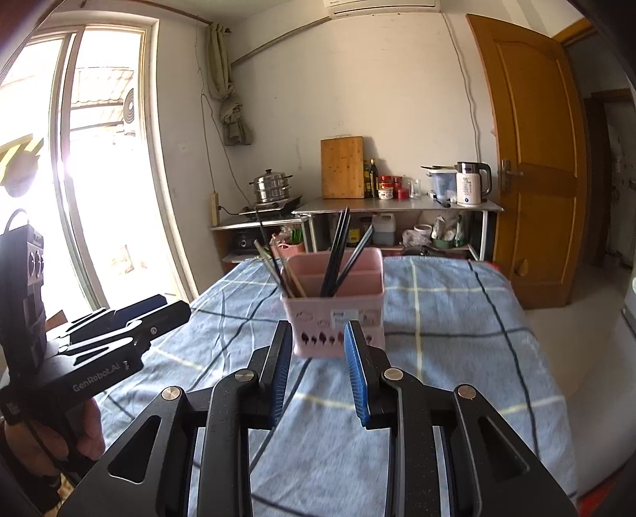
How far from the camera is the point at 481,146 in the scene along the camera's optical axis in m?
1.240

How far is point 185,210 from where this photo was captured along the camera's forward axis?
139.4 cm

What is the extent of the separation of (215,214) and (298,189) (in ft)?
2.140

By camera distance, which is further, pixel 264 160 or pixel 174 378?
pixel 264 160

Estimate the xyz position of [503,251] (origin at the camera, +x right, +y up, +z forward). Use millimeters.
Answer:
(1134, 93, 1171)

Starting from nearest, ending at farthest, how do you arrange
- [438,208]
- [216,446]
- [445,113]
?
1. [216,446]
2. [438,208]
3. [445,113]

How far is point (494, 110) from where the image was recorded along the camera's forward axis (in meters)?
0.861

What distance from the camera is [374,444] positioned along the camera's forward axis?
0.715 ft

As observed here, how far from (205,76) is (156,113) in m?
0.555

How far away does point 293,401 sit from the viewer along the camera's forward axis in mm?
295

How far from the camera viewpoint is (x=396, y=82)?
1254 millimetres

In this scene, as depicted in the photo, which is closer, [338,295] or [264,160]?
[338,295]

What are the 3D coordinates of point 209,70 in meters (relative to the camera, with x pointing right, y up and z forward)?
(-0.813, 1.493, 1.279)

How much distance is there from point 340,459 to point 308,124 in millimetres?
1866

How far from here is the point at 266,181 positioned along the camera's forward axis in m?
1.521

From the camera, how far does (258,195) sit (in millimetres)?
1580

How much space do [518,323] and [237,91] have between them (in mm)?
2256
